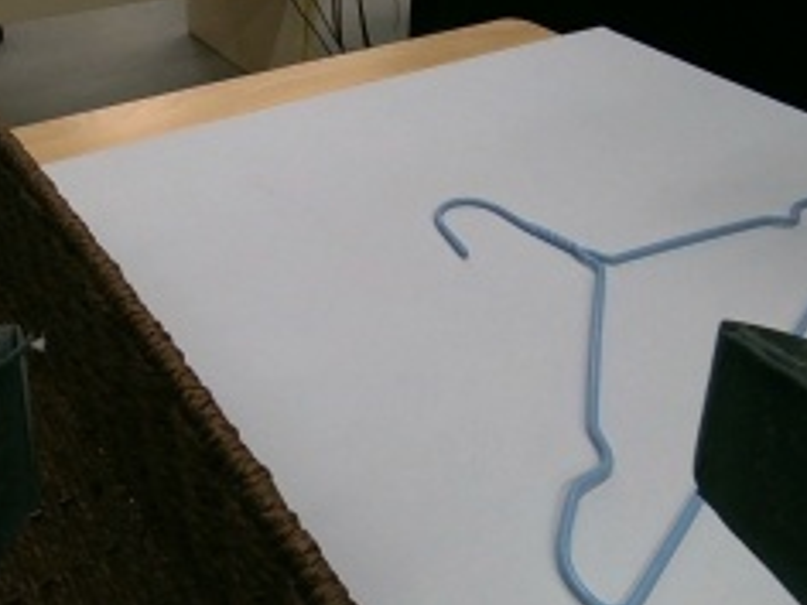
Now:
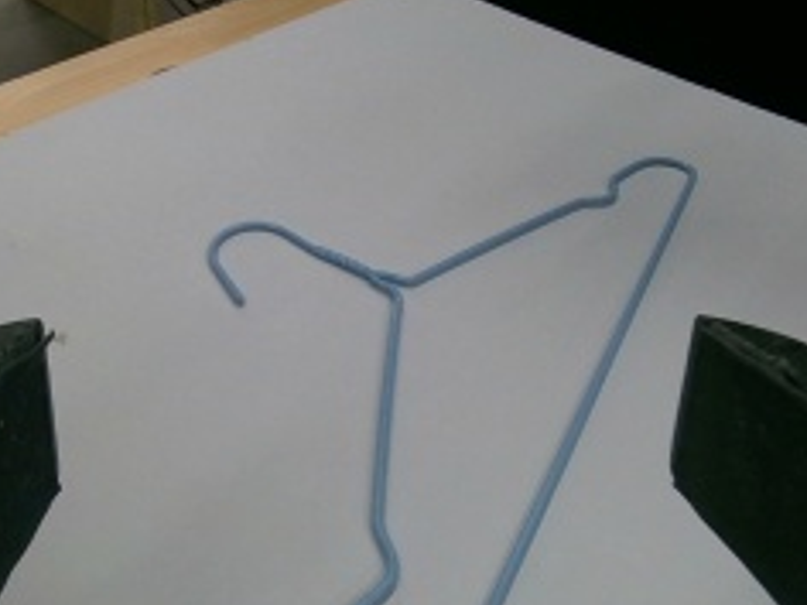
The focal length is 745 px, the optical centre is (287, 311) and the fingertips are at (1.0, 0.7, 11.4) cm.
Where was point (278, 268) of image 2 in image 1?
[495, 235]
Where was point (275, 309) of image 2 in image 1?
[494, 265]
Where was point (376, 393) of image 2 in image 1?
[586, 336]
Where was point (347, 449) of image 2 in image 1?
[562, 372]
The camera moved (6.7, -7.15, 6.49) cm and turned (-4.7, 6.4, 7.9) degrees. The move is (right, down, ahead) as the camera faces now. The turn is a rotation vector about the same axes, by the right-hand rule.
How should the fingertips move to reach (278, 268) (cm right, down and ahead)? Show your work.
Same point in image 1: (495, 235)
Lens distortion: small
With the camera's turn undone = (495, 235) rotated by (4.7, -6.4, -7.9) degrees = (394, 153)
Shift in x = 394 - 278 = 116 px
Pixels from centre = 394 - 287 = 107 px
Depth = (focal length * move right - pixels from centre * move ahead) / shift = (745 * 6.7 - 107 * 6.49) / 116 = (4991.5 - 694.43) / 116 = 4297.07 / 116 = 37.0 cm
Right of the camera = (x - centre x) * depth / focal length = (278 - 287) * 37.0 / 745 = -0.4 cm
Down from the camera = (y - centre y) * depth / focal length = (268 - 311) * 37.0 / 745 = -2.1 cm
From the fingertips = (right, down, depth) - fingertips = (-0.4, -2.1, 37.0) - (1.0, 0.7, 11.4) = (-1.4, -2.8, 25.6) cm
Between the fingers? no
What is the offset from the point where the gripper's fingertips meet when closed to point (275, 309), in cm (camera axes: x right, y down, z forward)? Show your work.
Same point in image 1: (494, 265)
Lens distortion: small
With the camera's turn undone = (494, 265) rotated by (4.7, -6.4, -7.9) degrees = (396, 183)
Shift in y = 183 - 309 = -126 px
Pixels from centre = 183 - 311 = -128 px
Depth = (focal length * move down - pixels from centre * move ahead) / shift = (745 * (-7.15) - (-128) * 6.49) / (-126) = (-5326.75 - (-830.72)) / (-126) = -4496.03 / (-126) = 35.7 cm
Right of the camera = (x - centre x) * depth / focal length = (275 - 287) * 35.7 / 745 = -0.6 cm
Down from the camera = (y - centre y) * depth / focal length = (309 - 311) * 35.7 / 745 = -0.1 cm
From the fingertips = (right, down, depth) - fingertips = (-0.6, -0.1, 35.7) - (1.0, 0.7, 11.4) = (-1.6, -0.8, 24.3) cm
Between the fingers? no
